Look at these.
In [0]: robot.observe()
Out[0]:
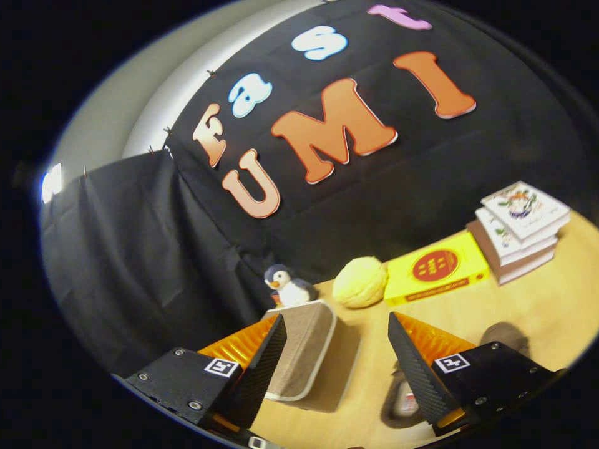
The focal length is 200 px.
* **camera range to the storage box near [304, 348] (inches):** 11
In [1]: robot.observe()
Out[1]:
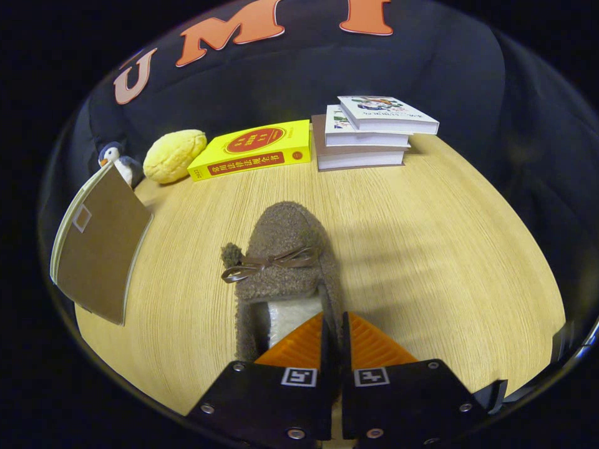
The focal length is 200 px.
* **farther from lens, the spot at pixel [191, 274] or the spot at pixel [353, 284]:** spot at pixel [191, 274]
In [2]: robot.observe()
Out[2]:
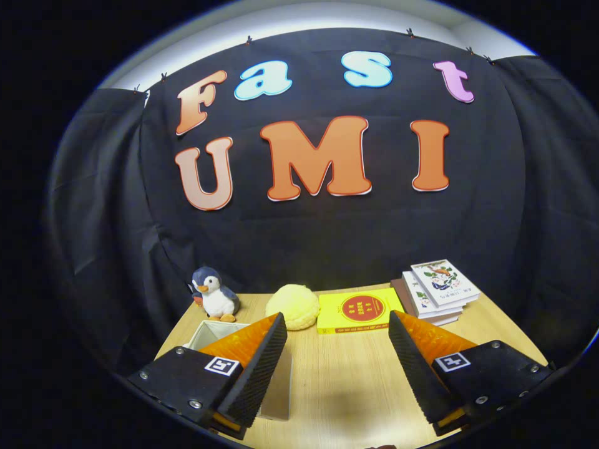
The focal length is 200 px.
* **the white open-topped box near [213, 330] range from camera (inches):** 16
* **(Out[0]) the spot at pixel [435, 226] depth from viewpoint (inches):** 23
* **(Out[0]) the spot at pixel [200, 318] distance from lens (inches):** 33
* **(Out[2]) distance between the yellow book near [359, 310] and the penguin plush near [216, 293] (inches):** 18
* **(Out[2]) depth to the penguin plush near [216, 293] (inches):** 24
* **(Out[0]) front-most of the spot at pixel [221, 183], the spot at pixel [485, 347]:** spot at pixel [485, 347]
